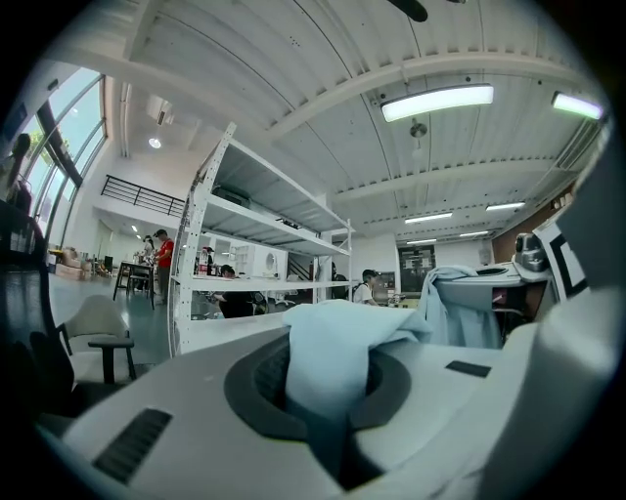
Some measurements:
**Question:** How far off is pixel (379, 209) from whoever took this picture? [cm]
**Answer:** about 374.5 cm

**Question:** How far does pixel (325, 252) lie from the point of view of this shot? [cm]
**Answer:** about 203.5 cm

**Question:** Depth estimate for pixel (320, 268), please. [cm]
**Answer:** about 246.3 cm

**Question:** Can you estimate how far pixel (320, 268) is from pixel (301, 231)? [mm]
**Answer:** about 1351 mm

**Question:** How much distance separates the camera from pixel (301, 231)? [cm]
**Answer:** about 122.7 cm

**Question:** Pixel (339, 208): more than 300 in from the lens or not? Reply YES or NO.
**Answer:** NO

